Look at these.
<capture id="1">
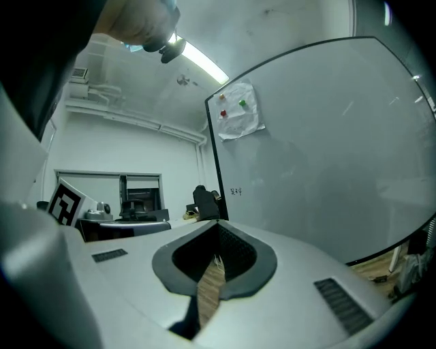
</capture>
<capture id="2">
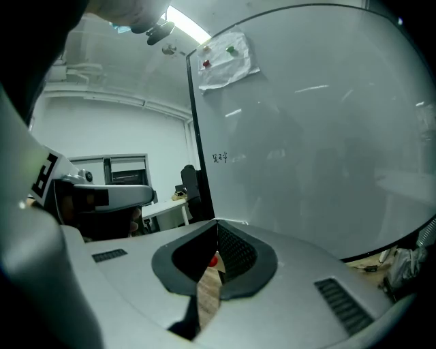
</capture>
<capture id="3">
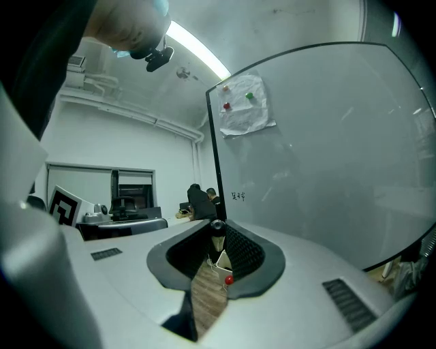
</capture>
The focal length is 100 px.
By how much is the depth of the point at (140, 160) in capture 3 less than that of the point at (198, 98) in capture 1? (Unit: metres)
0.43

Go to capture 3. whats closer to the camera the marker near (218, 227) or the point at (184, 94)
marker near (218, 227)

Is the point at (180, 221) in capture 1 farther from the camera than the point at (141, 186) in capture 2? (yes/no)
Yes.

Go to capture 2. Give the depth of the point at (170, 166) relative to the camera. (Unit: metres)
2.29

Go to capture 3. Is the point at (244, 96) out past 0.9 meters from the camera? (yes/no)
No.

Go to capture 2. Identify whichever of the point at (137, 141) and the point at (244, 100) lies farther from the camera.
point at (137, 141)

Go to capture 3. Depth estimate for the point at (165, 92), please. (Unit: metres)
1.91

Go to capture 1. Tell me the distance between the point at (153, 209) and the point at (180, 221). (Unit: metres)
0.79

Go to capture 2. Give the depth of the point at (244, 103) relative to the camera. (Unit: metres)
0.23

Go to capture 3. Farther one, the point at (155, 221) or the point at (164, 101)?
point at (164, 101)

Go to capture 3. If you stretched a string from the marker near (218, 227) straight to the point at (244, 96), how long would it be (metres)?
0.45

